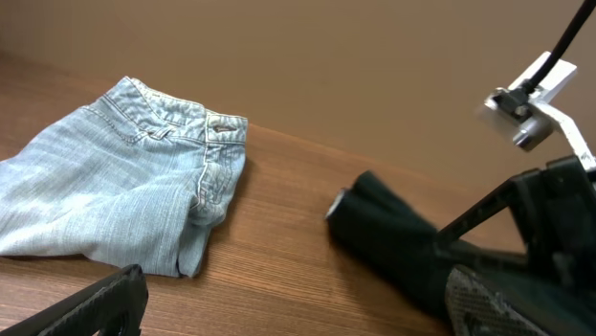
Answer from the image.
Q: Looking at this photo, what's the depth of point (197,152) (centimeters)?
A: Depth: 39.3 centimeters.
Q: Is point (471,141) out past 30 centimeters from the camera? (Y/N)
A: Y
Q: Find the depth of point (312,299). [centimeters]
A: Looks like 30.1 centimeters.
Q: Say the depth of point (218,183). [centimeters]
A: I'd estimate 34.9 centimeters.
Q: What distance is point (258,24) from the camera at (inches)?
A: 20.6 inches or so.
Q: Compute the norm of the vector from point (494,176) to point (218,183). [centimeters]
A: Estimated: 59.0 centimeters.
